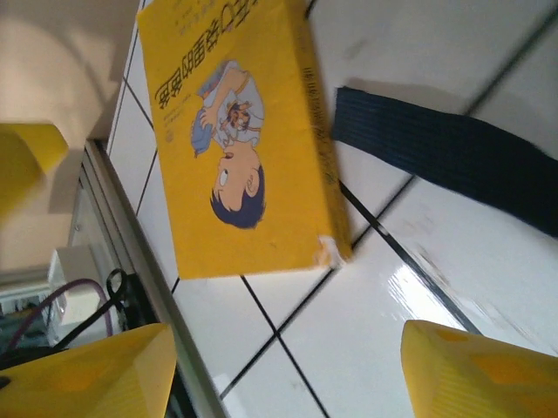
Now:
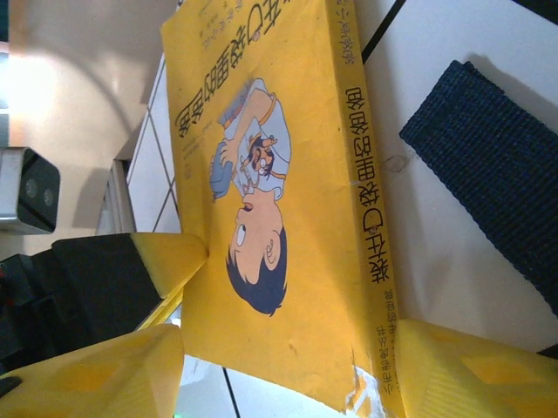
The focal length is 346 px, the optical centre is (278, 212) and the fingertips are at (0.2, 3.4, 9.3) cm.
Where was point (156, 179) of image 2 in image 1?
[140, 147]
